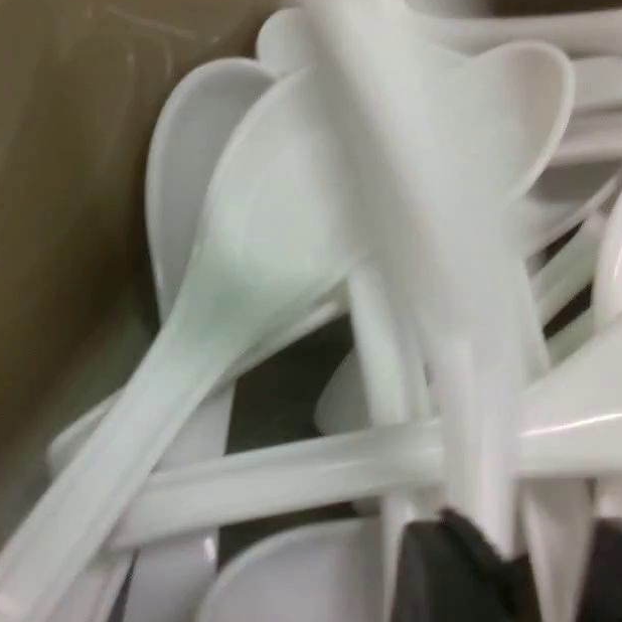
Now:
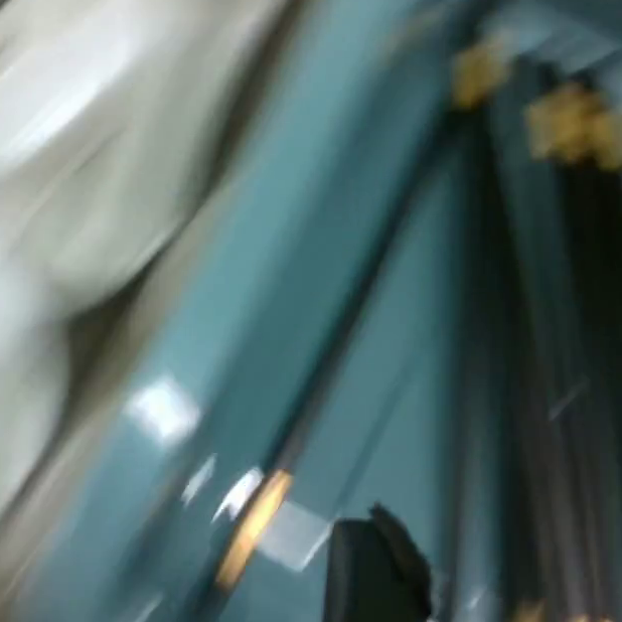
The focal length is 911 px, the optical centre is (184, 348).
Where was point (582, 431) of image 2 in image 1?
out of view
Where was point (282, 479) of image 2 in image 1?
out of view
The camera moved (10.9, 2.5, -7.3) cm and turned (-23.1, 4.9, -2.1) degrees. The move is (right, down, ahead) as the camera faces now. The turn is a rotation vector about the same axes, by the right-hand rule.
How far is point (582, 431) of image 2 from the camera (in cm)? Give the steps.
Match in image 1: out of view, so can't triangulate
Depth ≈ 26.4 cm
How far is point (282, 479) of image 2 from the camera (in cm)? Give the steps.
Match in image 1: out of view, so can't triangulate
Depth ≈ 26.5 cm
